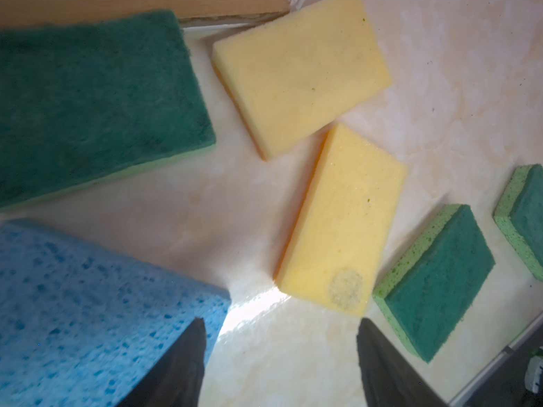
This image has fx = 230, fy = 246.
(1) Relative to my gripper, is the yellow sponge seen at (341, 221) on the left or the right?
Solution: right
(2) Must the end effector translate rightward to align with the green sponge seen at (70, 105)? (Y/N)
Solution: N
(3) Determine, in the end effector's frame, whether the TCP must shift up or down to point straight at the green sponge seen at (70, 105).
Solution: up
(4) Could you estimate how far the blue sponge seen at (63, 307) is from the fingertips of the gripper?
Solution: 10.9 cm
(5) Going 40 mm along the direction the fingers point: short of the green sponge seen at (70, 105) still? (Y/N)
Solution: Y
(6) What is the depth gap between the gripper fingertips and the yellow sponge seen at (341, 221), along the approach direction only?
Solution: 7.5 cm
